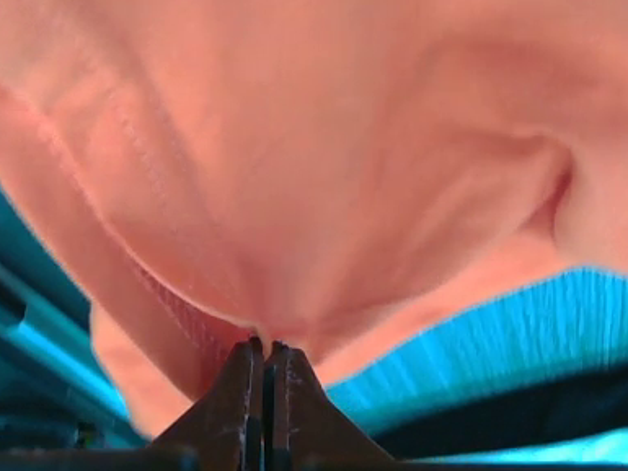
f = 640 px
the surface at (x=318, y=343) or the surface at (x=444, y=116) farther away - the surface at (x=318, y=343)
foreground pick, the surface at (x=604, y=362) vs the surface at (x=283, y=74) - the surface at (x=283, y=74)
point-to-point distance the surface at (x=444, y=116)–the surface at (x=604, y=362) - 19.4 cm
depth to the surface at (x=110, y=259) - 14.7 cm
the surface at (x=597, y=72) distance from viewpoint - 12.4 cm
